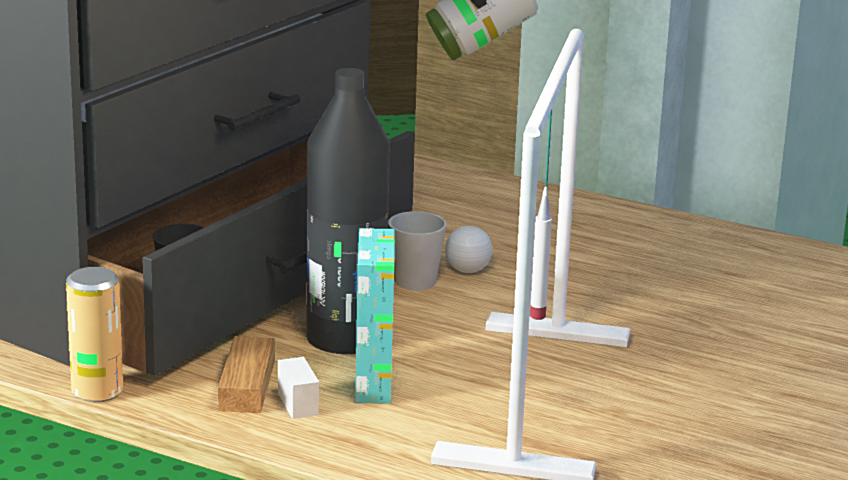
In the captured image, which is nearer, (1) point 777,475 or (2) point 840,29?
(1) point 777,475

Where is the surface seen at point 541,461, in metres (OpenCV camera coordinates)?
(0.115, 0.217, 1.883)

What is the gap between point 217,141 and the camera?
6.958 feet

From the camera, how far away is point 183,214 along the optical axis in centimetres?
228.6

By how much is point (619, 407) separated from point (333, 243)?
1.148ft

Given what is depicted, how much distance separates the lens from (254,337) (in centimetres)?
207.3

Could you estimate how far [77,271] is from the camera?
1.965m

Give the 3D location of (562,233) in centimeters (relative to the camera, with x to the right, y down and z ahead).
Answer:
(15.2, -0.7, 210.9)

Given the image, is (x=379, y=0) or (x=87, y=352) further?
(x=379, y=0)

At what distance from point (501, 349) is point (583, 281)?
0.698ft

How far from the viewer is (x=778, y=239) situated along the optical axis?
2431 mm

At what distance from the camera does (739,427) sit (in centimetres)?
198.2

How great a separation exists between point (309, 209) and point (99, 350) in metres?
0.275

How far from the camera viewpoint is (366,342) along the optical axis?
1.976m

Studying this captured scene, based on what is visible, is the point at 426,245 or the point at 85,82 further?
the point at 426,245

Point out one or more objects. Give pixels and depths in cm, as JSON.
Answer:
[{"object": "can", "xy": [95, 334], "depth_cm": 195.4}, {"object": "jar", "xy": [476, 23], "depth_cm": 248.0}]

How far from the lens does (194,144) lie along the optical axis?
2088 millimetres

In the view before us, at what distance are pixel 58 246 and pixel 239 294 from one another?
8.32 inches
